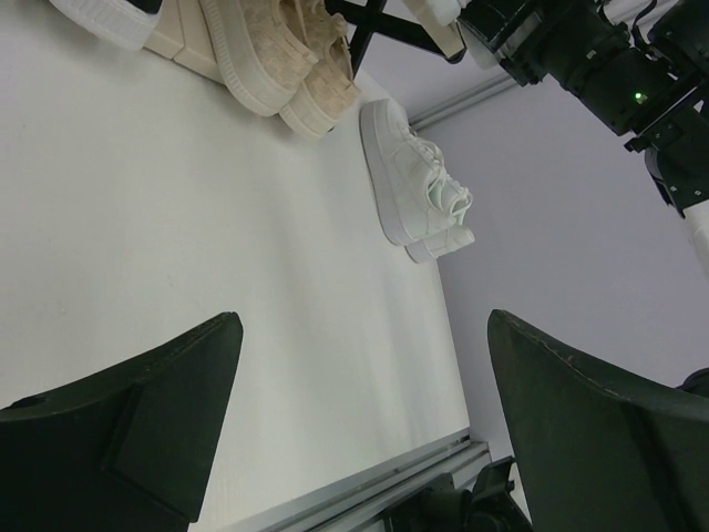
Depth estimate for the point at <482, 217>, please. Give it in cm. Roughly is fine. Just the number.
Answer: 93
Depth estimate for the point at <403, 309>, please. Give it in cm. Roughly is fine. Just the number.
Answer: 71
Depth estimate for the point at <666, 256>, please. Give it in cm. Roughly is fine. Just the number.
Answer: 75
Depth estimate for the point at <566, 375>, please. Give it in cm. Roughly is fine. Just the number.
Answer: 9
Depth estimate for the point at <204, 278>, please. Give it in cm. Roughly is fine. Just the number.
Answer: 39
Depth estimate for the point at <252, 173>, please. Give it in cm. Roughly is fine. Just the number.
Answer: 49
